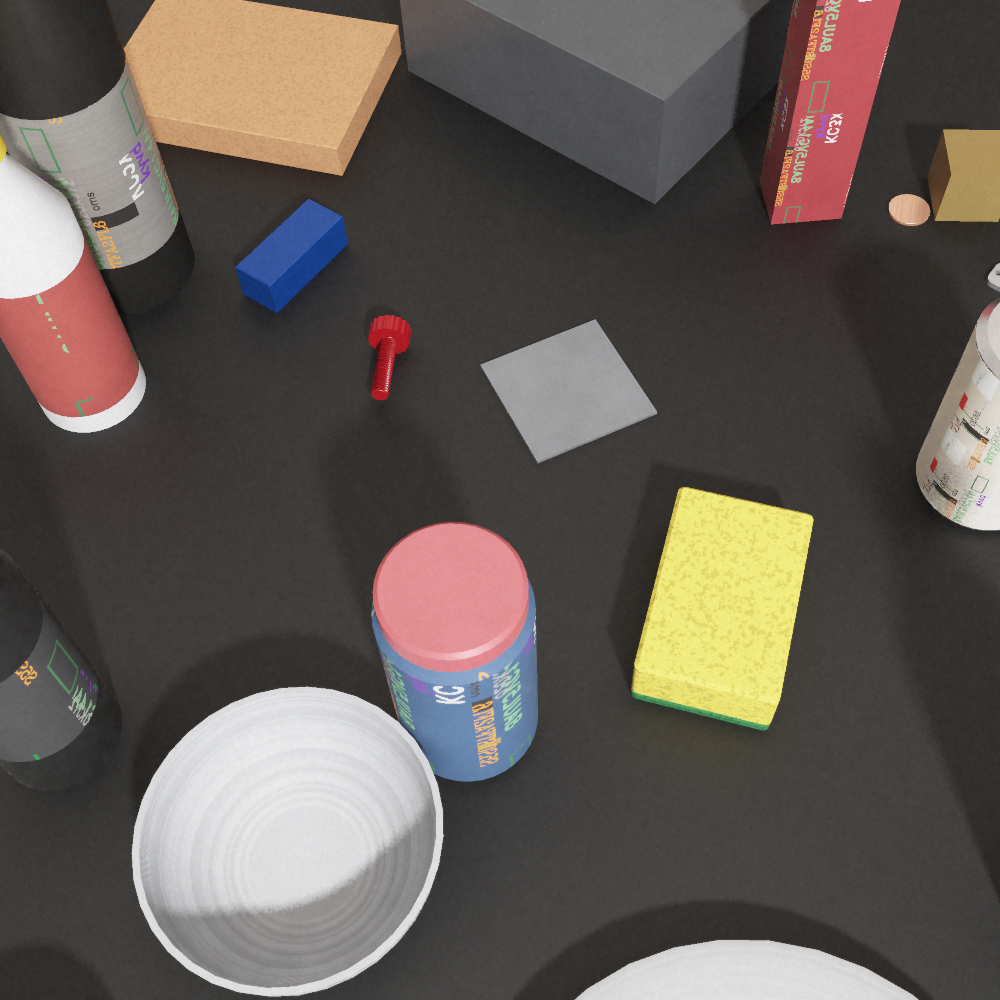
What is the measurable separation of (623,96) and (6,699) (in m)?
0.476

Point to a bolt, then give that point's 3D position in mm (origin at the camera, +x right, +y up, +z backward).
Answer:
[387,345], at (-64, 88, -725)

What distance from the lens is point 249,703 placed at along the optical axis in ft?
1.894

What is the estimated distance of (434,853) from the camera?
0.538 m

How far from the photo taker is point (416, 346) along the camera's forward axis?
74.5 cm

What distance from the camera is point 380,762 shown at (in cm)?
59.0

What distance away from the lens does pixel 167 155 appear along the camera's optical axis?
83.5 centimetres

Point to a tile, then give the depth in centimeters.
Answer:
(567,390), 72.2 centimeters

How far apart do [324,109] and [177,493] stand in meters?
0.283

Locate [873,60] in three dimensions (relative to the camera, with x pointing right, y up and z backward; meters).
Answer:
(0.200, 0.236, -0.683)

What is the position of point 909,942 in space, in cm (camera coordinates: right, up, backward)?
(18.0, -19.5, -56.0)

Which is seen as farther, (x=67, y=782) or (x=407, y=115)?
(x=407, y=115)

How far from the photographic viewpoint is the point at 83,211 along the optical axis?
0.692 meters

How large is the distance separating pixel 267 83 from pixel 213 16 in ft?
0.269

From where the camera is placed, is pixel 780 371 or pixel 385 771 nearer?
pixel 385 771

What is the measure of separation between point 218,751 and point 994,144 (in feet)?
1.854

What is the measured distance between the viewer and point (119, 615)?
658 millimetres

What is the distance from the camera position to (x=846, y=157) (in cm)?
74.2

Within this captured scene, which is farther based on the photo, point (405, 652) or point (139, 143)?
point (139, 143)
